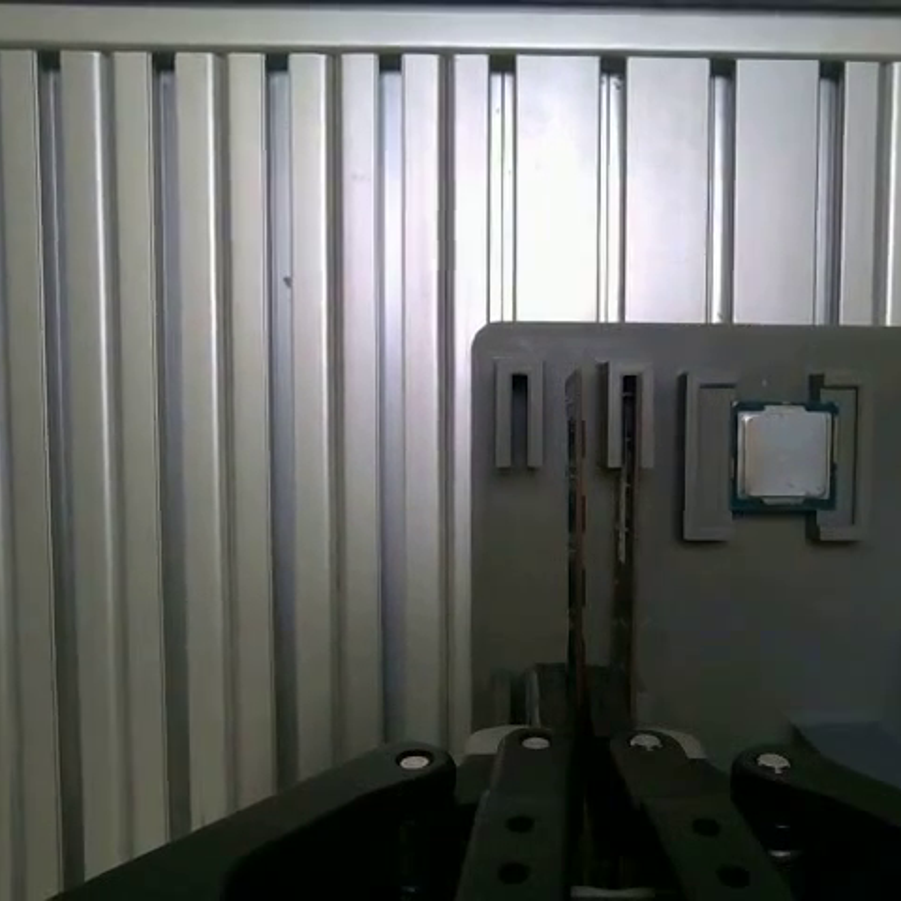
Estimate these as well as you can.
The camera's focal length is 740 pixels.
I'm about to grab the small square silver CPU chip near x=785, y=440. How wide is it? Round it.
~3 centimetres
Camera distance of the small square silver CPU chip near x=785, y=440? Round it.
~25 centimetres
